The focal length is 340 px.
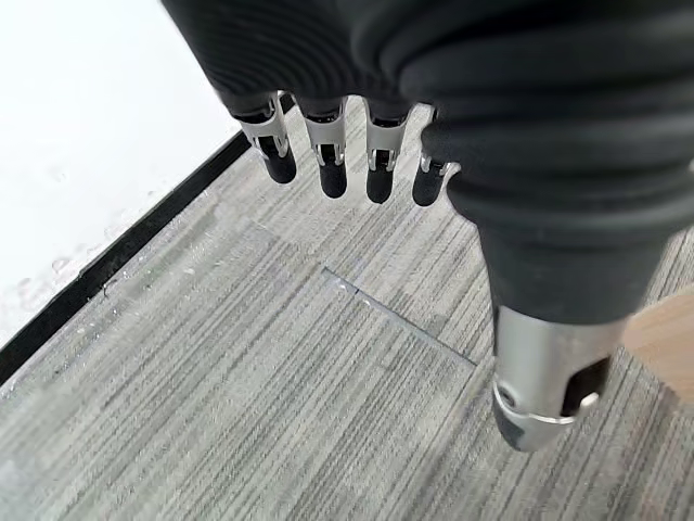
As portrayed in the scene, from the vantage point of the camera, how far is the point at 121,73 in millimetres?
499

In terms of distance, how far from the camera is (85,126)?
0.494 metres

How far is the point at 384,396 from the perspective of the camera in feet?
1.656

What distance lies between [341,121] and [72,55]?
0.532 meters

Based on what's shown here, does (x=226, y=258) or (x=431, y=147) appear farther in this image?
(x=226, y=258)

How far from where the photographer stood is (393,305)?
56.2 cm

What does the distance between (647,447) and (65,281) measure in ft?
2.943

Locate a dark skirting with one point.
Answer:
(99, 282)

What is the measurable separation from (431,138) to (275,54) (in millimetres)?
35

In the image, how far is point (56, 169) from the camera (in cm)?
49.0

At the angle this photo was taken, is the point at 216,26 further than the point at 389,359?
No

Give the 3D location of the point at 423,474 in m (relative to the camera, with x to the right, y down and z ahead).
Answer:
(0.093, 0.262, 0.457)

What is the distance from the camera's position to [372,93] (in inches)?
3.03

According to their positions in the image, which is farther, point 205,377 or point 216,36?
point 205,377

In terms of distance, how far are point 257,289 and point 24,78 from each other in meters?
0.404

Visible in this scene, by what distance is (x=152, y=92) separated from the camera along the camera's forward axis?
545mm

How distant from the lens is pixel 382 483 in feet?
1.505

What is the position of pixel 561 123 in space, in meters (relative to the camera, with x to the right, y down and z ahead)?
(0.026, -0.019, 0.042)
